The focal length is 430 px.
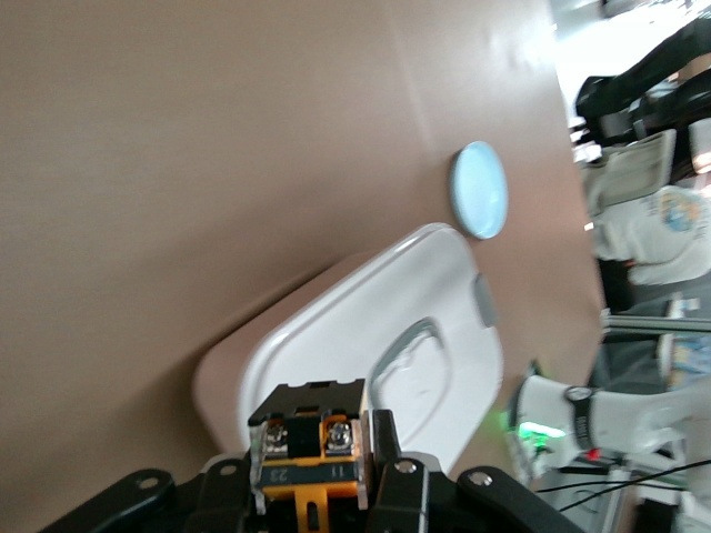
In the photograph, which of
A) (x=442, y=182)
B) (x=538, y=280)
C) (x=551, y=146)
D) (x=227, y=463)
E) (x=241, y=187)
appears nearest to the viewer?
(x=227, y=463)

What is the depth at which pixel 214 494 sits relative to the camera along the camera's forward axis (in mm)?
105

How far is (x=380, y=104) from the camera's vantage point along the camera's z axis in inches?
25.75

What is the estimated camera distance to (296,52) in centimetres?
54.0

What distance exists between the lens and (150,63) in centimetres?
41.1

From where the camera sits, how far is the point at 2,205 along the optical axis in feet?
1.07

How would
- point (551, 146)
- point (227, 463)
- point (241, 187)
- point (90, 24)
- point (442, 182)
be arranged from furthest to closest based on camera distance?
point (551, 146), point (442, 182), point (241, 187), point (90, 24), point (227, 463)

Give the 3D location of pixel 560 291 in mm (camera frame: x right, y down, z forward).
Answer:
(553, 55, 1178)

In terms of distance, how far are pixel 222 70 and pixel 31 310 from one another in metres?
0.30

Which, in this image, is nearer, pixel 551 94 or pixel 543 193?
pixel 543 193

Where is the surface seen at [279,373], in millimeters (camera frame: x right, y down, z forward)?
(-57, 73, 308)

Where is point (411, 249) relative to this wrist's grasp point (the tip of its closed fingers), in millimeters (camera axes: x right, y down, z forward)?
(62, -84, 262)

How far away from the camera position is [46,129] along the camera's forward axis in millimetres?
351

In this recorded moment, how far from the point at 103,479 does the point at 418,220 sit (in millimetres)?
536

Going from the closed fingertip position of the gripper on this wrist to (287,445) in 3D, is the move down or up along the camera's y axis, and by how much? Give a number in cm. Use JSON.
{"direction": "up", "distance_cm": 1.9}

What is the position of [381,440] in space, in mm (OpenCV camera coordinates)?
(7, 53, 135)

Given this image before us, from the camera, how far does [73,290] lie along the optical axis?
1.174ft

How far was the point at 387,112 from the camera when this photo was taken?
66.4 centimetres

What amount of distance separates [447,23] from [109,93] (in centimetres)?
64.8

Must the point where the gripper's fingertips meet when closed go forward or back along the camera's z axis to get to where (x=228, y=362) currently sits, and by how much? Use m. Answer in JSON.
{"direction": "forward", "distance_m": 0.199}

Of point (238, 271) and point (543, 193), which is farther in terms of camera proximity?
point (543, 193)

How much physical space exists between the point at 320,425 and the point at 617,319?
1.77 meters

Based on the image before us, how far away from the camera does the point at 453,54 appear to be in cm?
81.3

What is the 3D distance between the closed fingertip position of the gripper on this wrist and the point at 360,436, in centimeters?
5.9

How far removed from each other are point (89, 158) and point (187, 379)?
221 mm

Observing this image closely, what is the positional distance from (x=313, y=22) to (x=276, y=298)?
14.44 inches
